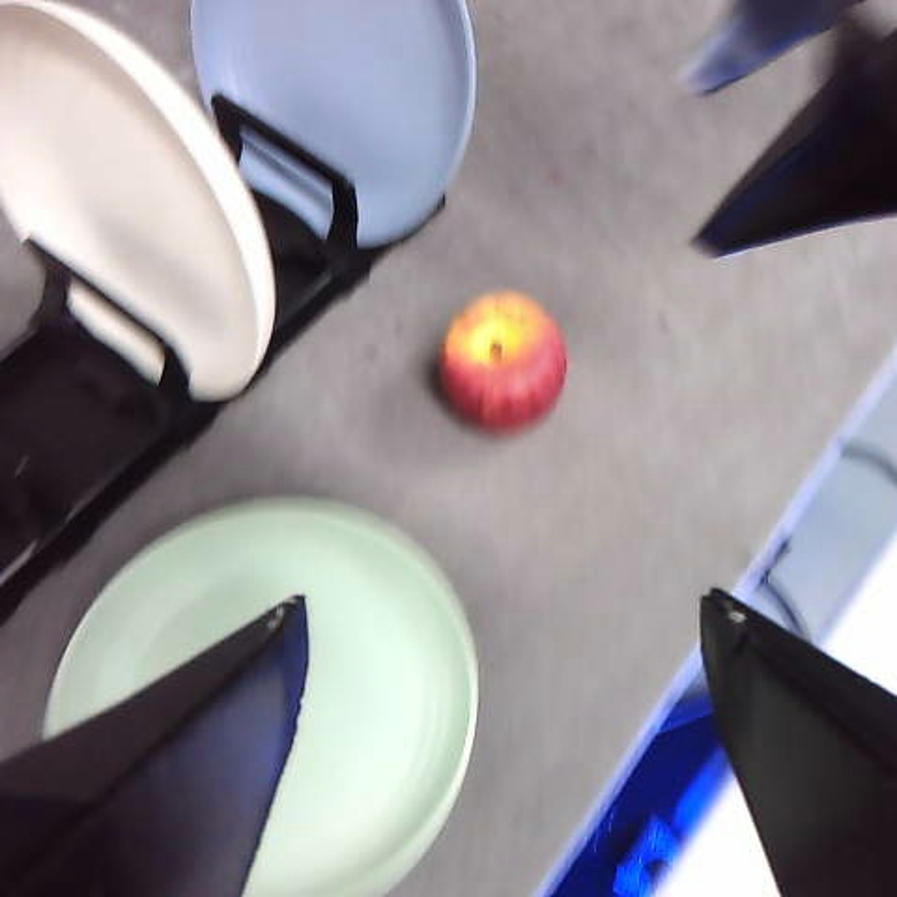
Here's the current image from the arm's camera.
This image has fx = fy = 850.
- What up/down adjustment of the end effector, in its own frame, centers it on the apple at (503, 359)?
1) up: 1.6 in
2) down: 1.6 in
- 2
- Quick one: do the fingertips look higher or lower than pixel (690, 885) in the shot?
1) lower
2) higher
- 2
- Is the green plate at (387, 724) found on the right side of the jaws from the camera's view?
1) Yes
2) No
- 2
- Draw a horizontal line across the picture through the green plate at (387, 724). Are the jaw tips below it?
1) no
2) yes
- 1
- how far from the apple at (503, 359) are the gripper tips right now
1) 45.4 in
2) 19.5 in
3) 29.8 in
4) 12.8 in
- 4
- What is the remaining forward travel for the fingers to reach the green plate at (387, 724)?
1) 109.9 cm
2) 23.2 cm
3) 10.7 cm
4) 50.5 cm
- 2
